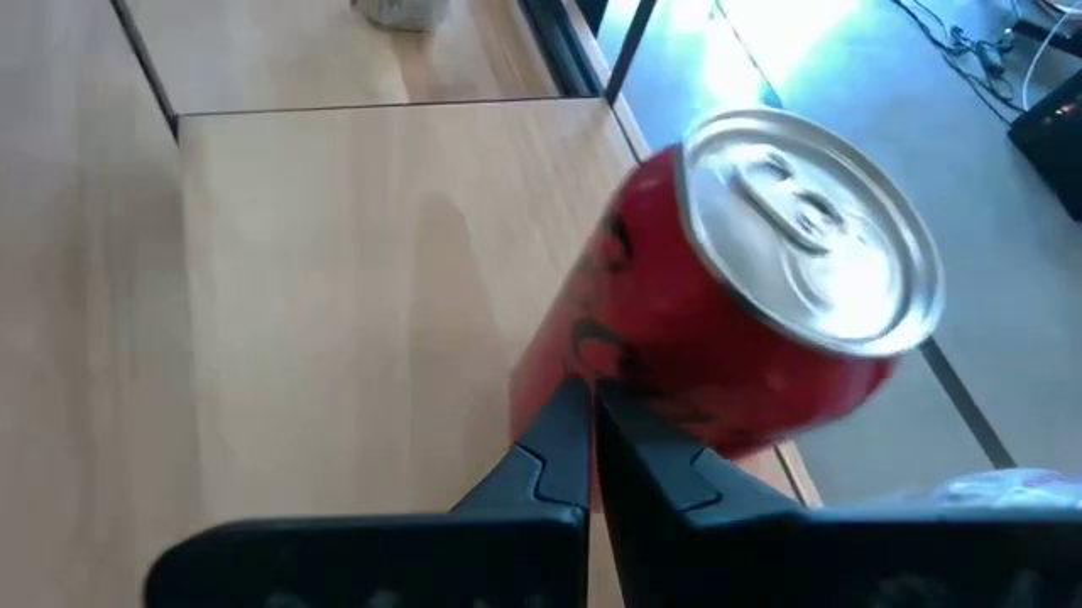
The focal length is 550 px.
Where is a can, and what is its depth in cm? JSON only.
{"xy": [749, 298], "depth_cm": 8.5}
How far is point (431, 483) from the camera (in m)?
0.178
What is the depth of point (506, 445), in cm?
19.1
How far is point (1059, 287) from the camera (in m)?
1.778
